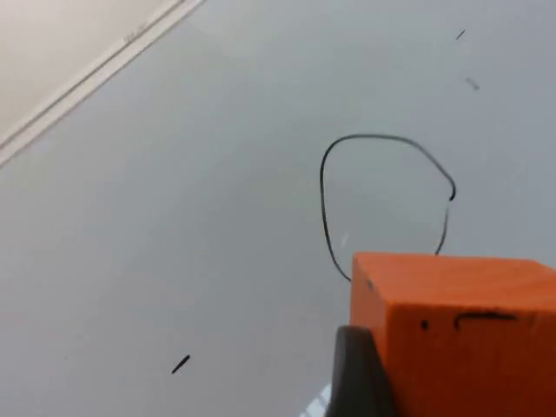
1. The orange cube at [460, 334] closer than 1.8 inches to the lens?
no
2. Which is further off, the hand-drawn circle at [387, 204] or the point at [350, 360]?
the hand-drawn circle at [387, 204]
3. Estimate how far from the lens the point at [365, 20] is. A rough figure will do. Write numbers in words.
fifteen inches
4. Which object lies further away from the lens, the point at [252, 318] or the point at [229, 15]?
the point at [229, 15]
5. Say the depth of the point at [120, 371]. A rough figure will do. Write numbers in words.
twelve inches
6. The point at [56, 185] — depth? A rough figure will do. Write numbers in words.
thirteen inches
7. How far off is the point at [43, 46] from whoever took this picture? A rough figure will do. Write numbers in words.
fourteen inches
